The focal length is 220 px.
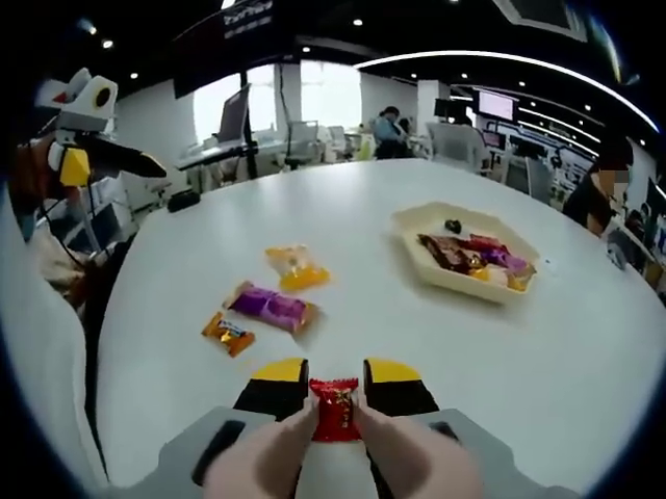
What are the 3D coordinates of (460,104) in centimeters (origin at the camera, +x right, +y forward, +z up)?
(197.6, 247.4, 245.3)

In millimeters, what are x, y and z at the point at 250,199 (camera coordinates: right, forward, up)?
(-195, 457, 132)

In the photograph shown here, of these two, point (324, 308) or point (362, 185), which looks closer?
point (324, 308)

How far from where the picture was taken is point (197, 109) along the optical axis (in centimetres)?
276.7

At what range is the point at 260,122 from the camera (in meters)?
3.83

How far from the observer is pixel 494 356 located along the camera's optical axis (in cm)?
13.6

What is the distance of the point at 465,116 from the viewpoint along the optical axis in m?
1.39

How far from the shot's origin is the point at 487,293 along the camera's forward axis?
175 millimetres

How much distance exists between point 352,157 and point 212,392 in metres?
4.59

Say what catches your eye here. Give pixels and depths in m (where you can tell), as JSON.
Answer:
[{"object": "tray", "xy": [416, 258]}, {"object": "red candy", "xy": [334, 408], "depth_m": 0.103}]

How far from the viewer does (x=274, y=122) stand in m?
3.97

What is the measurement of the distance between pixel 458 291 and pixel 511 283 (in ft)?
0.20

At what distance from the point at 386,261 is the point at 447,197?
33.7 cm

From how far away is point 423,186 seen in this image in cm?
53.1

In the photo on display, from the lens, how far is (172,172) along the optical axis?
3.02 meters

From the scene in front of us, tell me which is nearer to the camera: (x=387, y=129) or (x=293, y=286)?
(x=293, y=286)

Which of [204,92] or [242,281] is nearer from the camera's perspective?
[242,281]

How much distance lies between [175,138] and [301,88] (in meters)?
2.87
